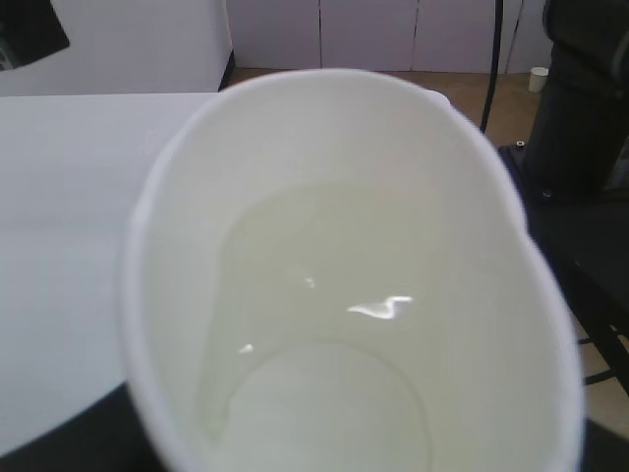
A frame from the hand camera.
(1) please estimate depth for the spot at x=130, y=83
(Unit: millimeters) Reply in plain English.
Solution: The spot at x=130, y=83 appears at a camera distance of 1217 mm.
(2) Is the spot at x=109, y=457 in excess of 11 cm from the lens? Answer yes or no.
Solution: No.
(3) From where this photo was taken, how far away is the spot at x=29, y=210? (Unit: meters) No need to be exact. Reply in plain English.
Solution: The camera sees the spot at x=29, y=210 at a depth of 0.43 m.
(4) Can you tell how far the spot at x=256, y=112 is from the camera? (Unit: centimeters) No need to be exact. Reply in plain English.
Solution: The depth of the spot at x=256, y=112 is 11 cm.
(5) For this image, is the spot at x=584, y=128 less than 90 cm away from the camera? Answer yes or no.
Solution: Yes.
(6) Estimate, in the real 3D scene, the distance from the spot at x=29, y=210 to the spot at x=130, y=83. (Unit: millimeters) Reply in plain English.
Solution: Taking depth into account, the spot at x=29, y=210 and the spot at x=130, y=83 are 880 mm apart.
